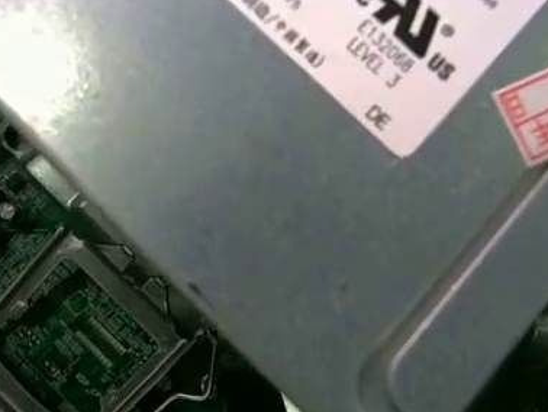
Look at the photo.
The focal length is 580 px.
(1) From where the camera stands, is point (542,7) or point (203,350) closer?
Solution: point (542,7)
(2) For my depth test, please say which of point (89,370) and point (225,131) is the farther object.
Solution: point (89,370)
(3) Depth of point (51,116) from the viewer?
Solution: 42 mm
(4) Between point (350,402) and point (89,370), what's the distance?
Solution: 148 mm
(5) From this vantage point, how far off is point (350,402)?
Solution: 44 mm
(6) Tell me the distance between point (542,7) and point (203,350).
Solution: 151 mm
